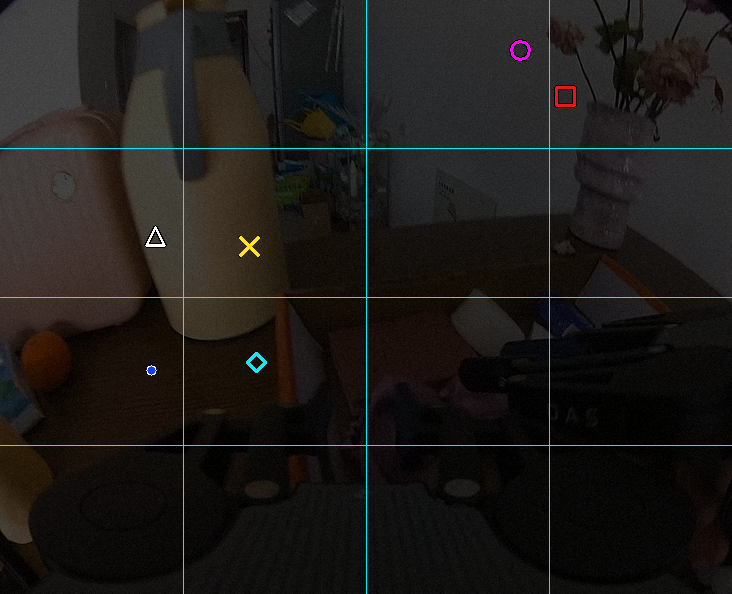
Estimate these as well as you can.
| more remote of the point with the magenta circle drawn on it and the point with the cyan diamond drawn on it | The point with the magenta circle drawn on it. |
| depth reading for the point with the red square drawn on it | 68 centimetres. |
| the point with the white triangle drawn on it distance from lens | 25 centimetres. |
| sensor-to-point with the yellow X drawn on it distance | 28 centimetres. |
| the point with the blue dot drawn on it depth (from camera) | 27 centimetres. |
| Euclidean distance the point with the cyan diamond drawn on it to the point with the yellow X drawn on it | 10 centimetres. |
